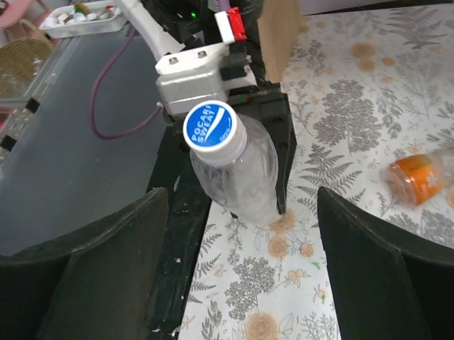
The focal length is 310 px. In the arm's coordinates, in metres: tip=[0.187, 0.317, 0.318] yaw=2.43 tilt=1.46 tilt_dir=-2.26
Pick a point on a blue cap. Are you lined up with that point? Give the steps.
Blue cap: at (208, 122)
Spot straight below the gripper: (296, 297)
Gap right in the image ≈ -0.014 m
Gap up in the image ≈ 0.033 m
Image right, in the arm's axes = (cos(yaw), sin(yaw)) = (cos(2.43), sin(2.43)) = (-0.757, 0.653)
Image up, in the arm's axes = (-sin(yaw), cos(yaw)) = (-0.653, -0.757)
Move = gap right × image right + gap up × image up = -0.014 × (-0.757, 0.653) + 0.033 × (-0.653, -0.757) = (-0.011, -0.034) m
Goal = tip + move = (0.187, 0.317) + (-0.011, -0.034) = (0.176, 0.283) m
Distance to move = √((-0.011)² + (-0.034)²) = 0.036 m
Lined up (within 0.02 m)? 0.036 ≥ 0.02, so no
